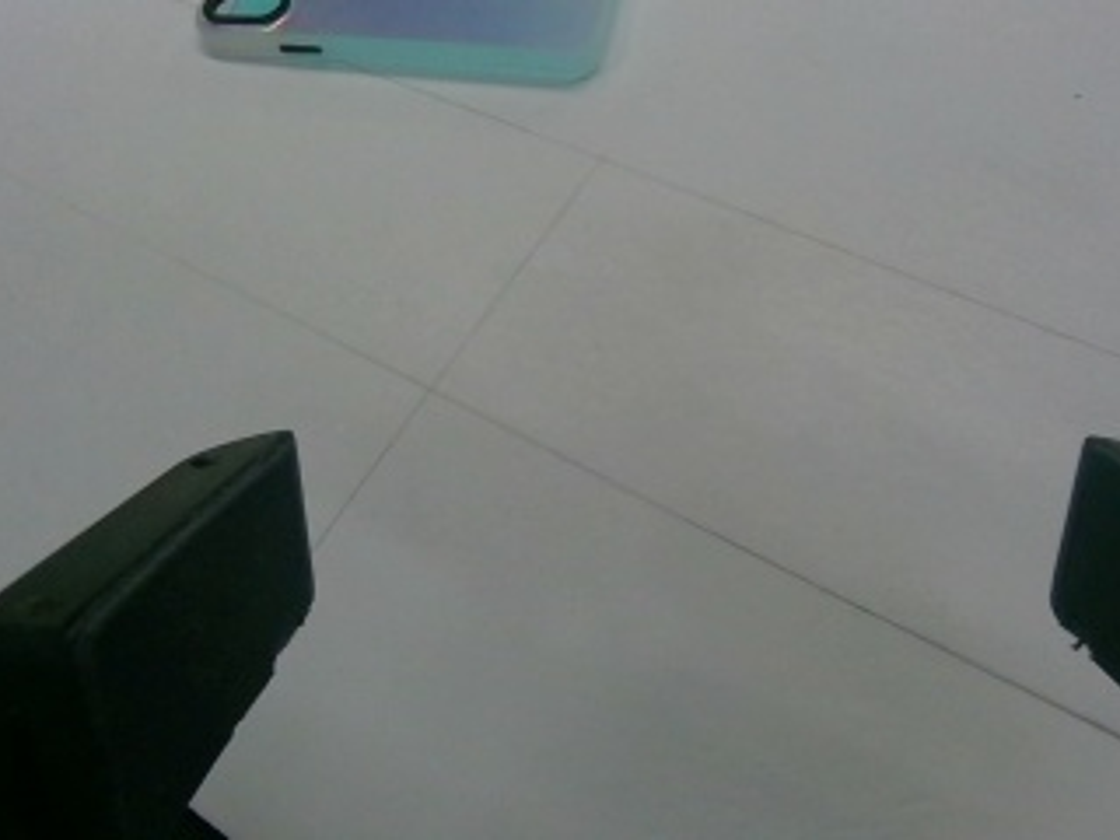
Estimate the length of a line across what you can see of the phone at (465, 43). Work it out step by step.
True span ≈ 14.3 cm
Edge pixels: (204, 43), (607, 43)
Span in pixels = 607 − 204 = 403 px
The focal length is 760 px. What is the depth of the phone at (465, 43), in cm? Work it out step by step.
Depth = focal length × true span ÷ span in pixels = 760 × 14.3 ÷ 403 = 27.0 cm
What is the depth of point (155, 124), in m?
0.257
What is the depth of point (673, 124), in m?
0.242
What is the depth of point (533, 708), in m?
0.169
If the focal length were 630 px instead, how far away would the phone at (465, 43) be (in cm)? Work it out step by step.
Depth = focal length × true span ÷ span in pixels = 630 × 14.3 ÷ 403 = 22.4 cm
